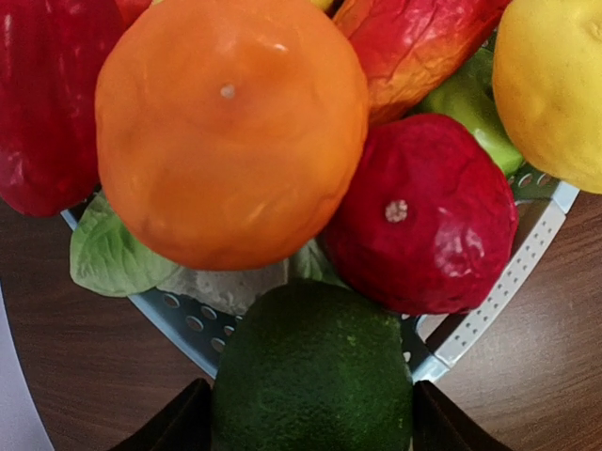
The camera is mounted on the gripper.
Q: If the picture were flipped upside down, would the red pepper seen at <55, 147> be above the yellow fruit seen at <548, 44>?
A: yes
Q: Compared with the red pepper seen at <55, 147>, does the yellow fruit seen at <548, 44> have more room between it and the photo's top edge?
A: no
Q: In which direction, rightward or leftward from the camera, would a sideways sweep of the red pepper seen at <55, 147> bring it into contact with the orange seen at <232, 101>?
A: rightward
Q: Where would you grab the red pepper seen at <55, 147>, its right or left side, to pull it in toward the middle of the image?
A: right
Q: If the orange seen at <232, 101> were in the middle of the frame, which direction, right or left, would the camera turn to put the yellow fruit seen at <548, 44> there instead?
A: right
